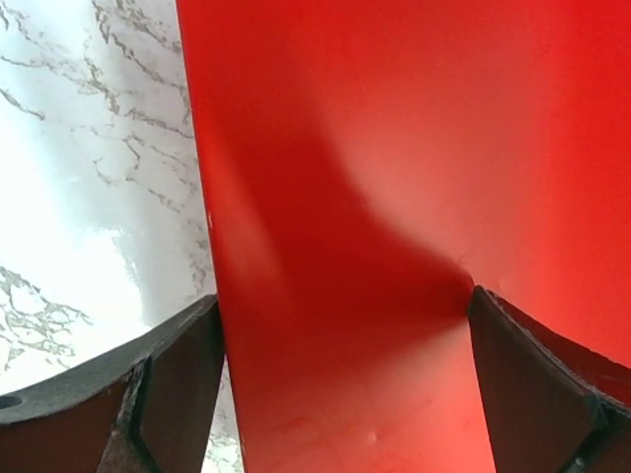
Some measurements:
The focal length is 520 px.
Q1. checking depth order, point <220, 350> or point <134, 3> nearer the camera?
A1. Point <220, 350>.

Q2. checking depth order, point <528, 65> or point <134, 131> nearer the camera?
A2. Point <528, 65>.

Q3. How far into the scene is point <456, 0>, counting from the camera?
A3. About 12.8 cm.

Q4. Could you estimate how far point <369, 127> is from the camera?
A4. About 13.0 cm.

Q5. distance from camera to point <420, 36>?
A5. About 12.8 cm.

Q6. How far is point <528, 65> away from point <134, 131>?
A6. About 12.7 cm.

